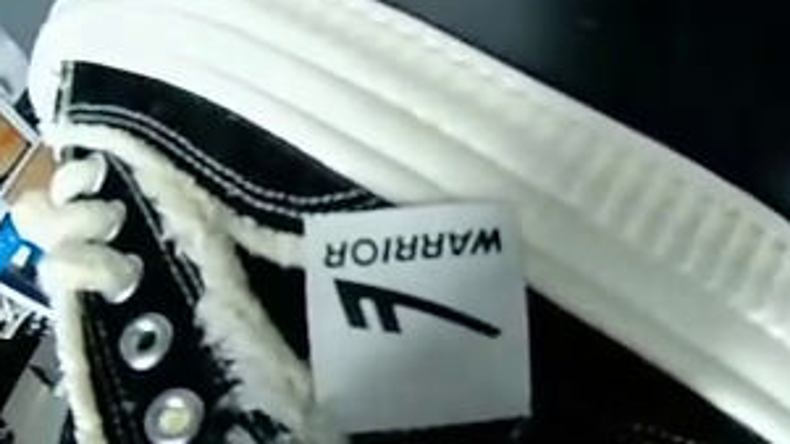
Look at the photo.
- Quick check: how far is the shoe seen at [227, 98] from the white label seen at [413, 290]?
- Best guess: 53 mm.
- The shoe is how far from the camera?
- The shoe sits about 102 mm away.
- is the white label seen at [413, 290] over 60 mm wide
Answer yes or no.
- No.
